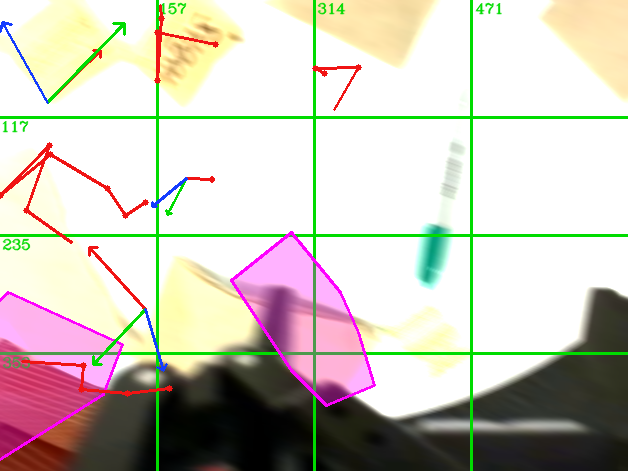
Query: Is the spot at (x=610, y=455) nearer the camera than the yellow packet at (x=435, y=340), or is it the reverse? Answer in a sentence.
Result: Comparing the spot at (x=610, y=455) with the yellow packet at (x=435, y=340), the nearer to the camera is the spot at (x=610, y=455).
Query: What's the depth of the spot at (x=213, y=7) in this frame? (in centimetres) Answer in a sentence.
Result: The z-distance from the camera to the spot at (x=213, y=7) is 29.6 cm.
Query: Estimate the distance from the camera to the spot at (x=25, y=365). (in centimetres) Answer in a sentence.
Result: From the lens, the spot at (x=25, y=365) is about 80.5 cm away.
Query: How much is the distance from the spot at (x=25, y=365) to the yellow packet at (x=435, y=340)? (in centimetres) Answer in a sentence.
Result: distance from the spot at (x=25, y=365) to the yellow packet at (x=435, y=340) is roughly 67.1 cm
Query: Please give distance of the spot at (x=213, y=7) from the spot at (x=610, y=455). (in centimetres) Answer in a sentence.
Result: The distance from the spot at (x=213, y=7) to the spot at (x=610, y=455) is 28.3 cm.
